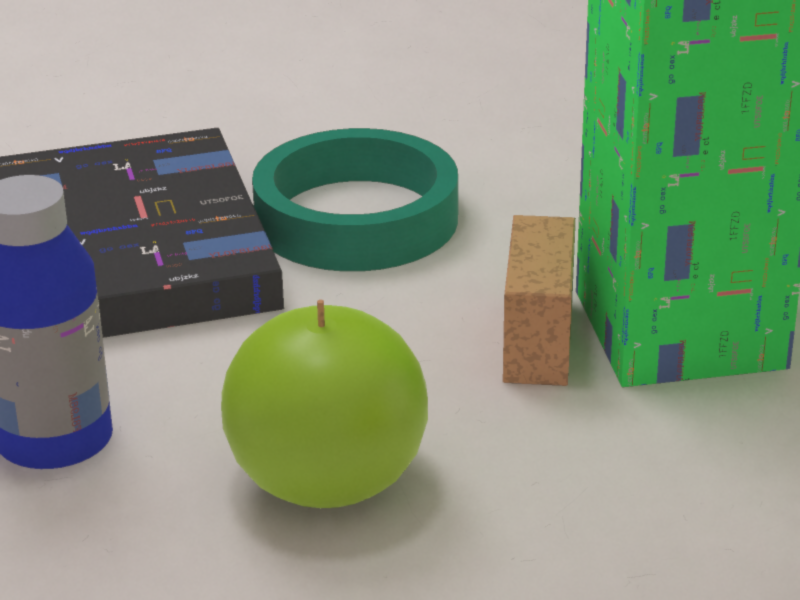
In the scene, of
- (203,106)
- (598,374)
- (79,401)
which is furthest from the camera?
(203,106)

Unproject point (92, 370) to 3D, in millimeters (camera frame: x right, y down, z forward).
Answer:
(-117, 27, 709)

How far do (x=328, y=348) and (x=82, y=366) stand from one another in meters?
0.103

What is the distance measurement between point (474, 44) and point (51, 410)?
42.8cm

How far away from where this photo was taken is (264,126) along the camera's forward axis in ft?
3.170

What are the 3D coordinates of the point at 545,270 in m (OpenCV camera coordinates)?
(0.059, -0.012, 0.755)

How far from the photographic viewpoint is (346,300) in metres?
0.821

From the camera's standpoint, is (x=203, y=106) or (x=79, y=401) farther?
(x=203, y=106)

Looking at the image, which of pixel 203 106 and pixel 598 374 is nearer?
pixel 598 374

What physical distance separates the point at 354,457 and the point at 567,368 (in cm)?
13.2

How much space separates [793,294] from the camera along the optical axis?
75.0 centimetres

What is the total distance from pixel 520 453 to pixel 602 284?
9.1cm

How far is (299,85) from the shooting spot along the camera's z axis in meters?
1.008

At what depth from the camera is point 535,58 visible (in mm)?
1033

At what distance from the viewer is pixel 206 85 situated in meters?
1.009

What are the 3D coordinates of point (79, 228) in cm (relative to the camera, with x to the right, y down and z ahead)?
(-14.3, -3.2, 83.6)

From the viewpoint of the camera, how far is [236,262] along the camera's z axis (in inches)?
31.85

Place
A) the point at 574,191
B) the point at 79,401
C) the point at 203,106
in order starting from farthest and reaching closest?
1. the point at 203,106
2. the point at 574,191
3. the point at 79,401

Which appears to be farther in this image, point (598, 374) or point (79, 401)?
point (598, 374)

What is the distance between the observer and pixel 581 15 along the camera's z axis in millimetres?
1083

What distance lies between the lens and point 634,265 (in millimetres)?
730

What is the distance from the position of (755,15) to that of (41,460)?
1.036ft

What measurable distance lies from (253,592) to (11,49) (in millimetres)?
494
